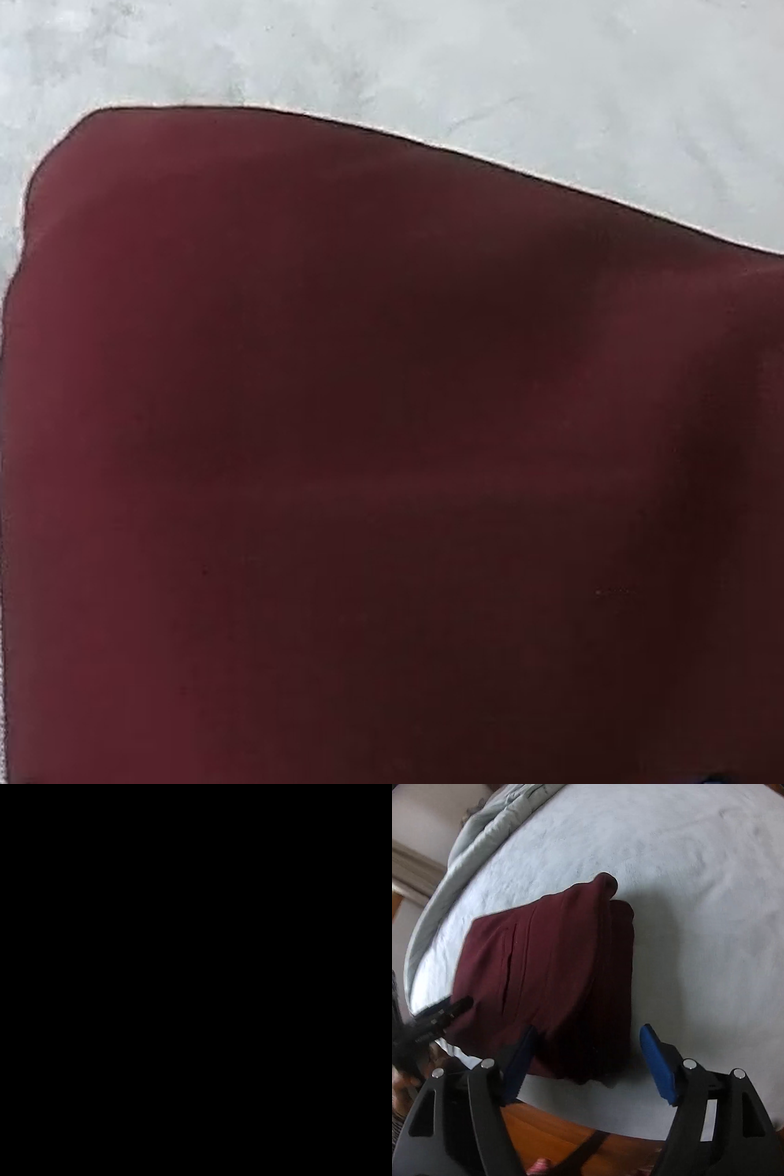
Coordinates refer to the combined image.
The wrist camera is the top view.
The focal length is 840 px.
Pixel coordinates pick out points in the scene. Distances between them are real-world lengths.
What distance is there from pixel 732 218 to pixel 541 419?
0.573 feet

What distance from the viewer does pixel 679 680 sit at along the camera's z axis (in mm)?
127

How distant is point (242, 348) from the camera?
14.2cm

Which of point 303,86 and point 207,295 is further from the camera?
point 303,86

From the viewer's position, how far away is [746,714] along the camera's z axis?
12.6cm

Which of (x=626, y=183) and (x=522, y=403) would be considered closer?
(x=522, y=403)

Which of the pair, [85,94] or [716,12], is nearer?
[85,94]

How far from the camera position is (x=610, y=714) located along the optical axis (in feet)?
0.396

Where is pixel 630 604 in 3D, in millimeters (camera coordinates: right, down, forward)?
(39, 34, 132)

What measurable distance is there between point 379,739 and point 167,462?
0.054m

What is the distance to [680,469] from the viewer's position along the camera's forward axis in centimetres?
15.0

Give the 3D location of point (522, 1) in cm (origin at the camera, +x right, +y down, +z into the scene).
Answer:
(6.1, -18.3, 36.1)

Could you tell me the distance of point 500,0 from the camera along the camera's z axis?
36.0 centimetres

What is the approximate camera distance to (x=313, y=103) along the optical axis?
288mm

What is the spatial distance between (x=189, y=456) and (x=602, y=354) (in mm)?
80

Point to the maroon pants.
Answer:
[491,640]

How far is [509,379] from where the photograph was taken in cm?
15.3
